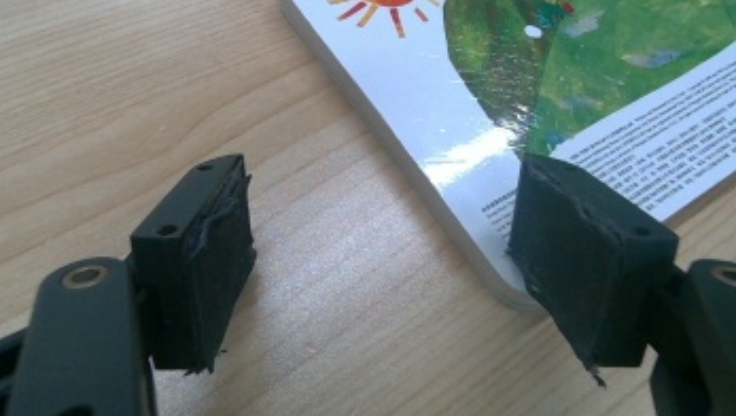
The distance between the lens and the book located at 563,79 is 13 cm.
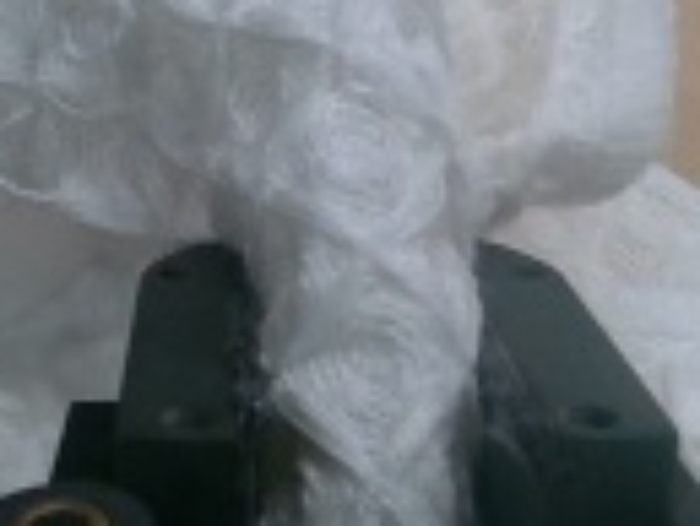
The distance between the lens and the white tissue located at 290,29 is 8 cm.
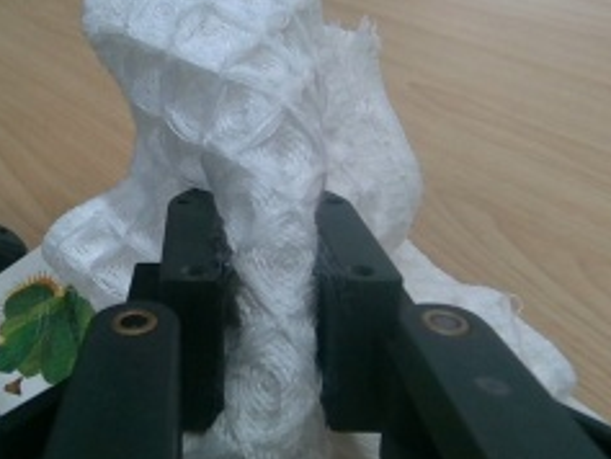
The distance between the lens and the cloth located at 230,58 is 9 cm.
